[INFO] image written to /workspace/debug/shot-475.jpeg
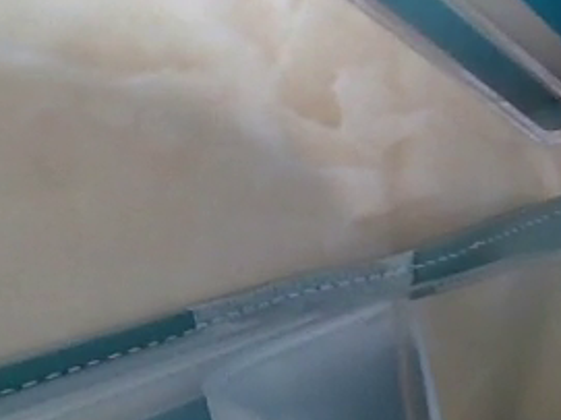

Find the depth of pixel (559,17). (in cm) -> Roughly 14.4 cm.
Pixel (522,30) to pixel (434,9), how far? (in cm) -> That's roughly 1.8 cm.
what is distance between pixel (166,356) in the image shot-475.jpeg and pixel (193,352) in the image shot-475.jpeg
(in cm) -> Approximately 0.4 cm.
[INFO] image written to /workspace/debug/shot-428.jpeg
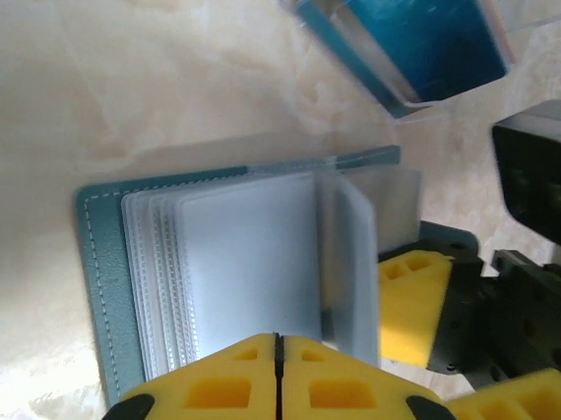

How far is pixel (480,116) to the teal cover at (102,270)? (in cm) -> Straight line: 28.1 cm.
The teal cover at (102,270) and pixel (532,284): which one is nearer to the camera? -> The teal cover at (102,270) is closer to the camera.
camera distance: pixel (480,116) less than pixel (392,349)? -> no
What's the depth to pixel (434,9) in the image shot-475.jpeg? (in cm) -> Approximately 14.2 cm.
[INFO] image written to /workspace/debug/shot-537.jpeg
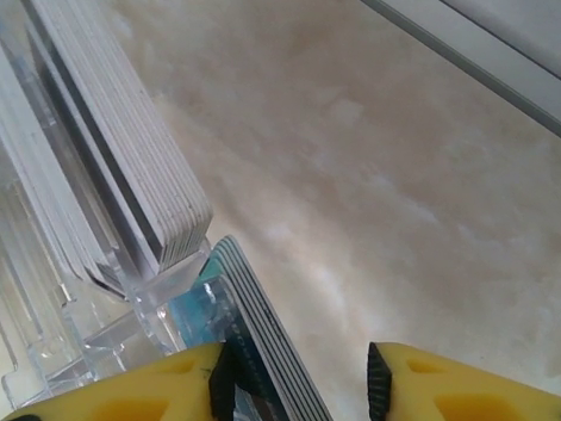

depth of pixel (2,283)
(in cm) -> Pixel (2,283) sits about 21.5 cm away.
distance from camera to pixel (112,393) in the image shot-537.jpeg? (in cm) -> That's 7.3 cm.
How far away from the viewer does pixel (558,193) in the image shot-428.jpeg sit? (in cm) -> It's 12.4 cm away.
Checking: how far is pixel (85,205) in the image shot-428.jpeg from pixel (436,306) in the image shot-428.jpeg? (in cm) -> About 14.7 cm, straight-line.
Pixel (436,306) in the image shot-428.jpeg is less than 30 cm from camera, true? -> yes
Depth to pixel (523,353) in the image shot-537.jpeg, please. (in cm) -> Approximately 19.4 cm.
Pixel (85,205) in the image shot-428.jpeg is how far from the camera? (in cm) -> 11.0 cm from the camera.
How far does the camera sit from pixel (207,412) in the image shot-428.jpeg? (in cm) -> Roughly 5.8 cm from the viewpoint.
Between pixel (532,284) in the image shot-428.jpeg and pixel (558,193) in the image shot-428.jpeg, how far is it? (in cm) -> Somewhere around 4.2 cm.
